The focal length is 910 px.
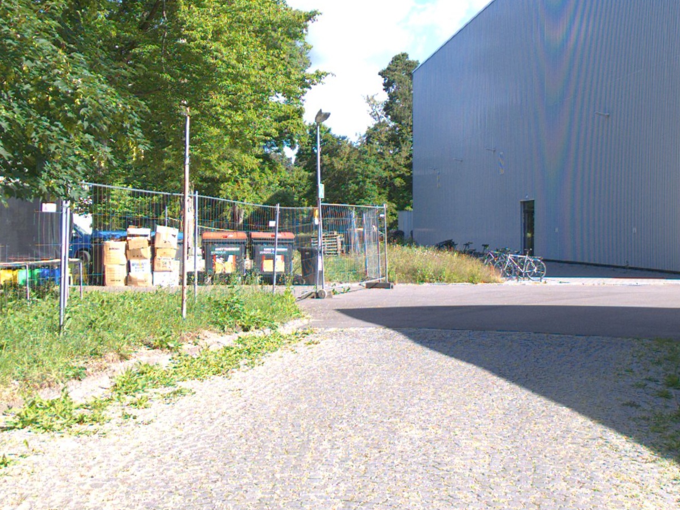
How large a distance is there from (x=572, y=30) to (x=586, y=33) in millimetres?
1655

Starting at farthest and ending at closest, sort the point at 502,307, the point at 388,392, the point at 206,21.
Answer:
the point at 206,21, the point at 502,307, the point at 388,392

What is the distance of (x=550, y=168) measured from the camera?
44.1 meters

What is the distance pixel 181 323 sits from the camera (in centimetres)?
1216

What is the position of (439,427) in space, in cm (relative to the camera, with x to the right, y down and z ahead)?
(75, 124, 695)

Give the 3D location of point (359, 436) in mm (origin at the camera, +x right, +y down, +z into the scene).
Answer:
(143, 1272, 6770)

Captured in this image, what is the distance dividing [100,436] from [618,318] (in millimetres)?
11604

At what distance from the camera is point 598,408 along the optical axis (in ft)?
26.0

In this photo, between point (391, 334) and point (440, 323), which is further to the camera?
point (440, 323)

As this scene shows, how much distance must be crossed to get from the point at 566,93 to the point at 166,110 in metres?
21.5

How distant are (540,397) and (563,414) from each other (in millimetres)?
821

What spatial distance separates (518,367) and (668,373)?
1.74m

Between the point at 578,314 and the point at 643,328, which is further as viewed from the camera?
the point at 578,314

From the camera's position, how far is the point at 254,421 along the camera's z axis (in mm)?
7337

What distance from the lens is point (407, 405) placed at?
7963 millimetres

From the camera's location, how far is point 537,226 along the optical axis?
4611cm

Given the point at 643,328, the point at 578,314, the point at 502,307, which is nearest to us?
the point at 643,328

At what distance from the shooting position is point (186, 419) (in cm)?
733

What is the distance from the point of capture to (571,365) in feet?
34.7

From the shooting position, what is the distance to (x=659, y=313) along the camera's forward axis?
683 inches

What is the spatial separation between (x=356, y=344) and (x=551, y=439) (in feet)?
19.0

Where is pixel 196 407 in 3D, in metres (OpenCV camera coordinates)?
(-1.24, 1.26, 7.93)

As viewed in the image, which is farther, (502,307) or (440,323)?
(502,307)
